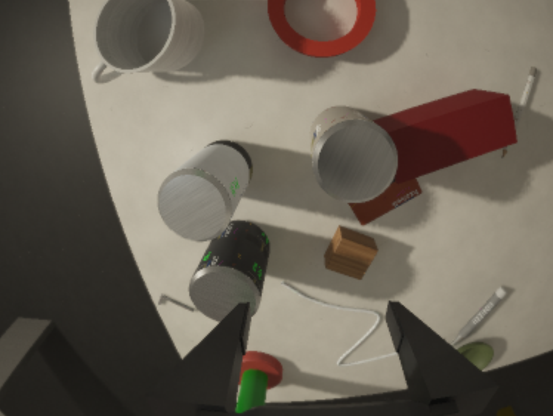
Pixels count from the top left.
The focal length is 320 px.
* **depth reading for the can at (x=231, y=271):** 297 millimetres
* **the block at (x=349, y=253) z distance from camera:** 365 millimetres
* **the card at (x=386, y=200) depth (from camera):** 369 millimetres
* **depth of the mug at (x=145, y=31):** 310 millimetres
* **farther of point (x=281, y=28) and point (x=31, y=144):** Point (x=31, y=144)
